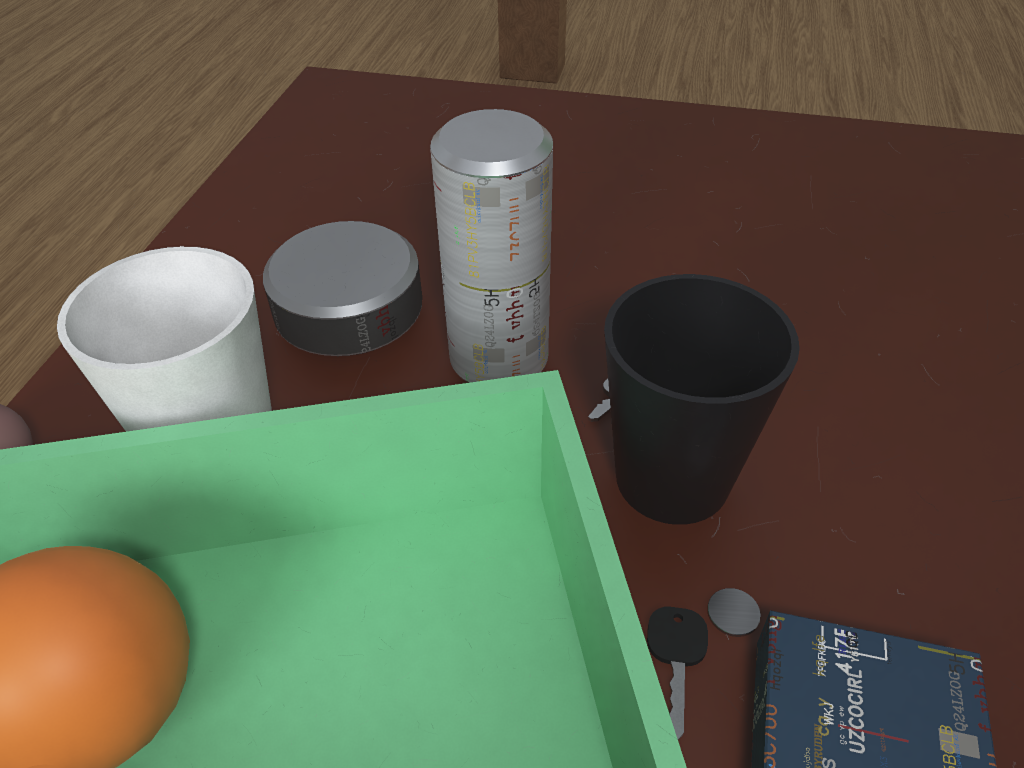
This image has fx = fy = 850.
[request] Along the camera's depth axis, how much farther is the can at pixel 343,288 than the point at 55,495? Use a full sentence.
[reply] The depth of the can at pixel 343,288 minus the depth of the point at 55,495 comes out to 117 millimetres.
[request] For this image, determine the depth of the point at 244,498. Use a full sentence.
[reply] The range from the camera to the point at 244,498 is 354 millimetres.
[request] How far is the cup at pixel 163,325 from where the picture was taken? Use a full sentence.
[reply] In this image, the depth of the cup at pixel 163,325 is roughly 381 millimetres.
